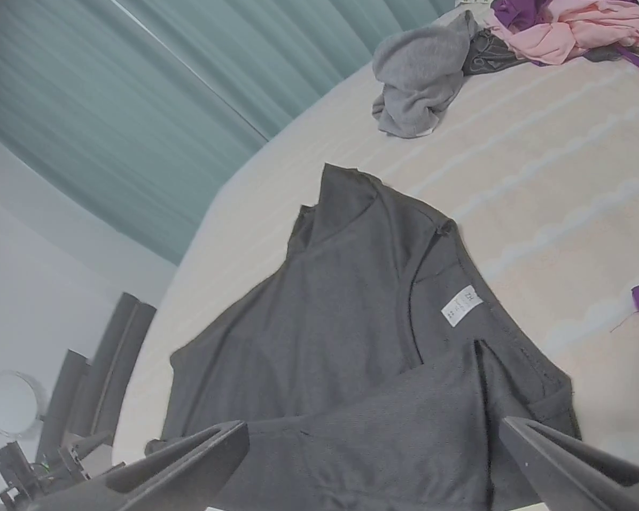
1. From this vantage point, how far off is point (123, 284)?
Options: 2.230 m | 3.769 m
2.230 m
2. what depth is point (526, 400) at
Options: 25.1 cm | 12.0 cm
12.0 cm
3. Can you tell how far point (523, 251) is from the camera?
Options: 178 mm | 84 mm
178 mm
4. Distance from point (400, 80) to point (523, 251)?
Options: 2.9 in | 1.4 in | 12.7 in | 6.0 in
12.7 in
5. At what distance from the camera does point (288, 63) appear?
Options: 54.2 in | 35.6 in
54.2 in
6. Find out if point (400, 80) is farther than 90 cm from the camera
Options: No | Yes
No
